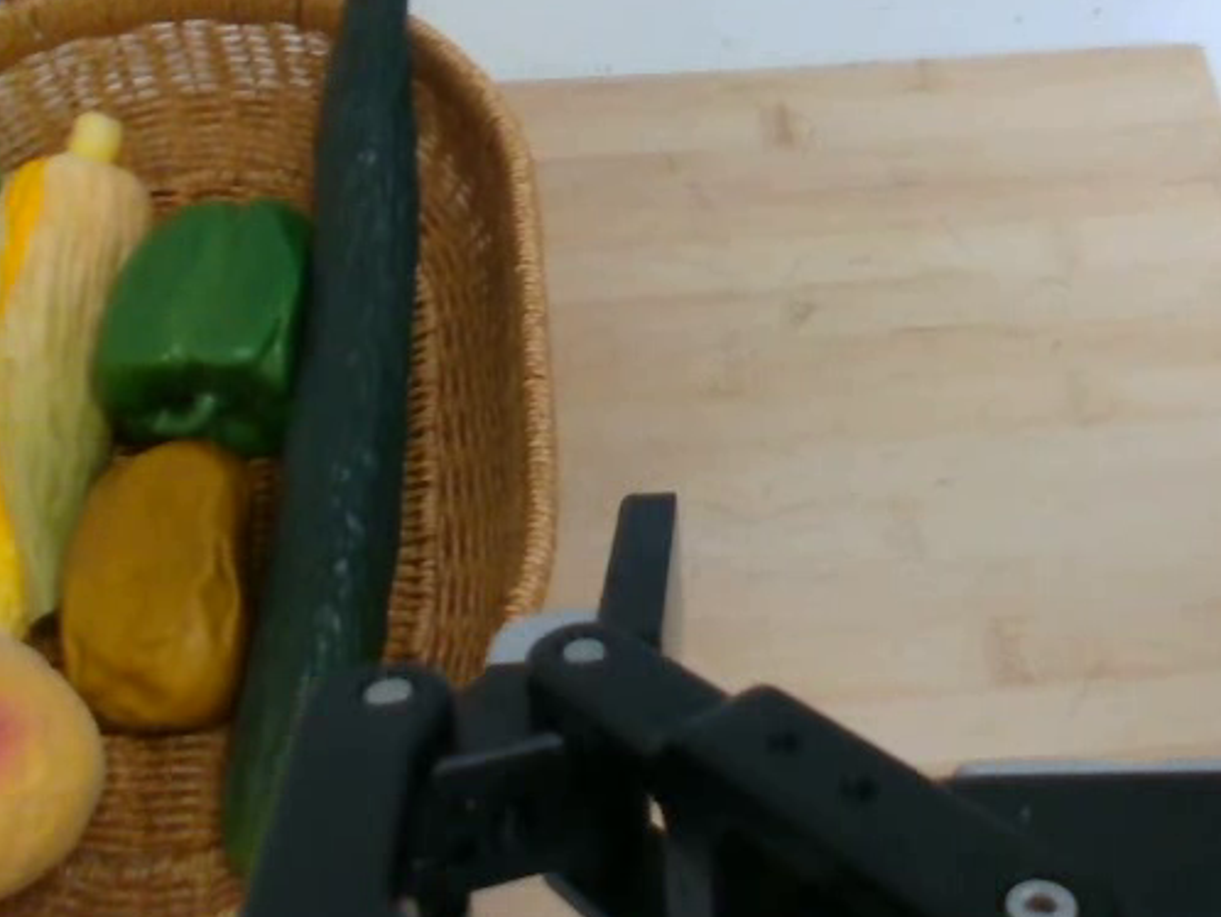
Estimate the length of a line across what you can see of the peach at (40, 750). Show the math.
True size ≈ 6.2 cm
Opposite edges: (40, 655), (40, 878)
Size in the image = 878 − 655 = 223 px
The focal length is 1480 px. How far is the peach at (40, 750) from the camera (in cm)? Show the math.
Depth = focal length × true size / size in the image = 1480 × 6.2 / 223 = 41.1 cm
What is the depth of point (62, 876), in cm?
45.0
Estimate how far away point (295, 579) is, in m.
0.454
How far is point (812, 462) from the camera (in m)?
0.535
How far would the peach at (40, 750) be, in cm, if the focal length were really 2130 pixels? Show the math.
Depth = focal length × true size / size in the image = 2130 × 6.2 / 223 = 59.2 cm
